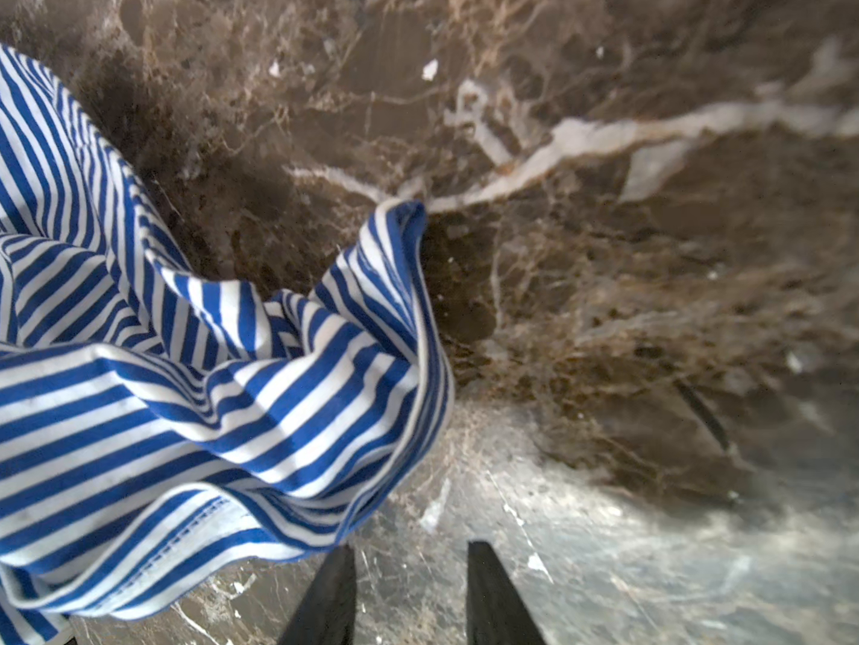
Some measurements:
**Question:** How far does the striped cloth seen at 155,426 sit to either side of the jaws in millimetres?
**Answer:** left by 66

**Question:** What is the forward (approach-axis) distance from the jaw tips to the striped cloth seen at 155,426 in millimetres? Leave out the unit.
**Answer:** 20

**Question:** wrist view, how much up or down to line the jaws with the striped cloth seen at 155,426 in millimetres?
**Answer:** up by 22

